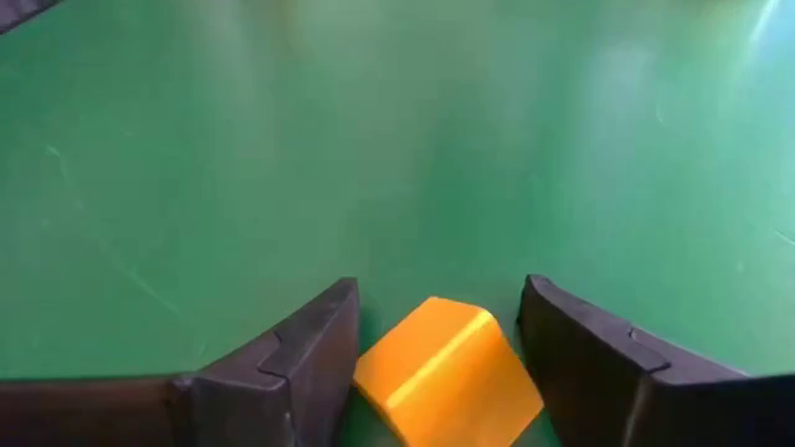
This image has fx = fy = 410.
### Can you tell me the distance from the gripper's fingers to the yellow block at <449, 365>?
The yellow block at <449, 365> lies roughly 2.9 centimetres from the fingertips.

